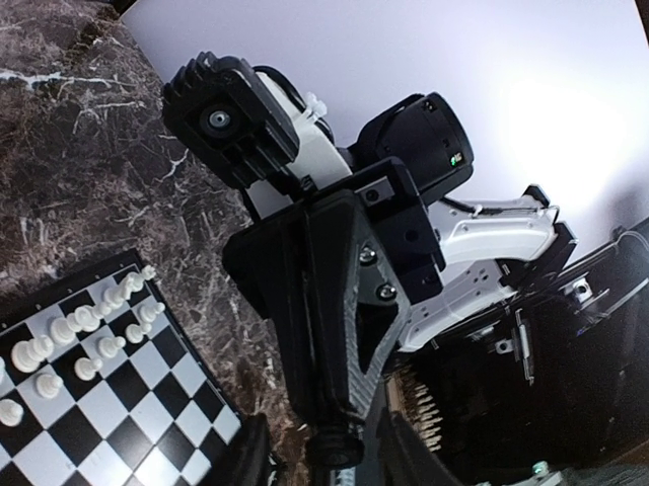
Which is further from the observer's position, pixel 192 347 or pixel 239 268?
pixel 192 347

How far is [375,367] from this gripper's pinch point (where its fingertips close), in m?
0.034

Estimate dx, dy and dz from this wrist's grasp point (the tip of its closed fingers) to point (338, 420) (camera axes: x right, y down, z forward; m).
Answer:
(0.004, -0.002, 0.001)

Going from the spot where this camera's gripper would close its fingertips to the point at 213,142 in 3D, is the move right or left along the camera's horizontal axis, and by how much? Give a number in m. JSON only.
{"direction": "left", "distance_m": 0.041}

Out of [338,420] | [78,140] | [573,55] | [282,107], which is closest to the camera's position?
[338,420]

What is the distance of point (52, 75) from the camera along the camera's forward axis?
0.904ft

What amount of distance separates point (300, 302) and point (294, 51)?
554 mm

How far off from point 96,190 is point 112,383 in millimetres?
190

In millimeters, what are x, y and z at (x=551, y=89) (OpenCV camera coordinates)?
(461, -303, 528)

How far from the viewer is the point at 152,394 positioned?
0.240 metres

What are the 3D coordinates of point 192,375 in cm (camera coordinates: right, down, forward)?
(-11.3, 12.0, 29.0)

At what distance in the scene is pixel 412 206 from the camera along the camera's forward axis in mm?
156

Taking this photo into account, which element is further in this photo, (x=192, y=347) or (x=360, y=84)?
(x=360, y=84)

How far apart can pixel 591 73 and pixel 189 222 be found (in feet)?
2.618

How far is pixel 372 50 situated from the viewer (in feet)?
1.759

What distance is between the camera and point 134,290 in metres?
0.270

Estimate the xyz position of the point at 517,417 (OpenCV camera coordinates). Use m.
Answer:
(2.479, 2.130, 3.413)

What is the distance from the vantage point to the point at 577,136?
22.16 inches

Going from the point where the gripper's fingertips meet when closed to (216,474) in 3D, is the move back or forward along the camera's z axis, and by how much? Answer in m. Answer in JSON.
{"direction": "back", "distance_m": 0.032}

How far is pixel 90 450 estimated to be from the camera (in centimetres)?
16.7

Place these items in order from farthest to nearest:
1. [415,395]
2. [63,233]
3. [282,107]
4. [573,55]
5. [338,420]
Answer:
[415,395] → [573,55] → [63,233] → [282,107] → [338,420]

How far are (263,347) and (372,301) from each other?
0.332m

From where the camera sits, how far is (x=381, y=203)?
0.529 feet

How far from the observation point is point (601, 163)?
22.86 inches

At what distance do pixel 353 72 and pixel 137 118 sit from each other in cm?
36.7

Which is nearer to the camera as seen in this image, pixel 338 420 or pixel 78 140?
pixel 338 420

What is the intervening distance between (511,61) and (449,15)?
5.68 inches
